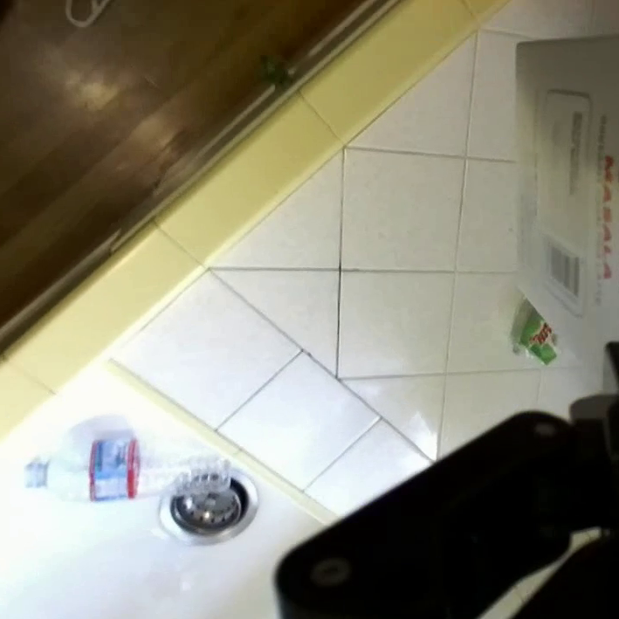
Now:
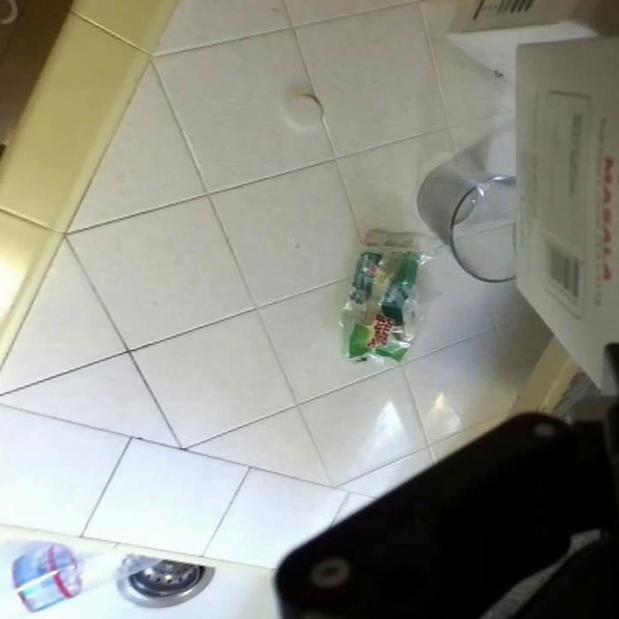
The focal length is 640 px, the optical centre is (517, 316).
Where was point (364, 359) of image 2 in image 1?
[517, 351]
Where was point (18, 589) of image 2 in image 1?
[92, 471]
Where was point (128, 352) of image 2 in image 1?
[339, 270]
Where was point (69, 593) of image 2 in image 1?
[133, 492]
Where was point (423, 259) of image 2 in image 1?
hidden
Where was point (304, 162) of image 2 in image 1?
hidden
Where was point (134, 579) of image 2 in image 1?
[174, 503]
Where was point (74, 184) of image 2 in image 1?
[373, 108]
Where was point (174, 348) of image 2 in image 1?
[375, 281]
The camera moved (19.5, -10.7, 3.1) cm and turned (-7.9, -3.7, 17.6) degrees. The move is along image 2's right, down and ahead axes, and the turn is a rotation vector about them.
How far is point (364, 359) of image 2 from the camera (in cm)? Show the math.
Same point in image 1: (517, 351)
Lens distortion: small
Without the rotation = (517, 351) rotated by (7.9, 3.7, -17.6) degrees = (555, 256)
Disparity in x = 555 - 364 = 191 px
Pixels from centre = 555 - 517 = 38 px
Depth = (focal length × move right - pixels from centre × move ahead) / disparity = (640 × 19.5 - 38 × 3.1) / 191 = (12480 - 117.8) / 191 = 12362.2 / 191 = 64.7 cm
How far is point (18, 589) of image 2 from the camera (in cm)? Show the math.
Same point in image 1: (92, 471)
Lens distortion: small
Without the rotation = (92, 471) rotated by (7.9, 3.7, -17.6) degrees = (210, 483)
Disparity in x = 210 - 18 = 192 px
Pixels from centre = 210 - 517 = -307 px
Depth = (focal length × move right - pixels from centre × move ahead) / disparity = (640 × 19.5 - (-307) × 3.1) / 192 = (12480 - (-951.7)) / 192 = 13431.7 / 192 = 70.0 cm
